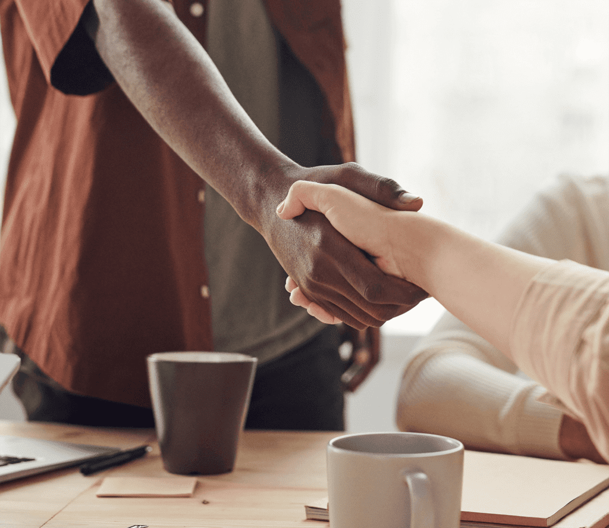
The brown ceramic mug at (200, 408) is approximately 8 cm in width.
To fit around the black pen at (112, 459), the fingers should spread 1 cm.
The true length of the beige sticky note at (147, 486), not its pixel size, is 8 cm.
Looking through the camera, the beige sticky note at (147, 486) is about 78 cm away.
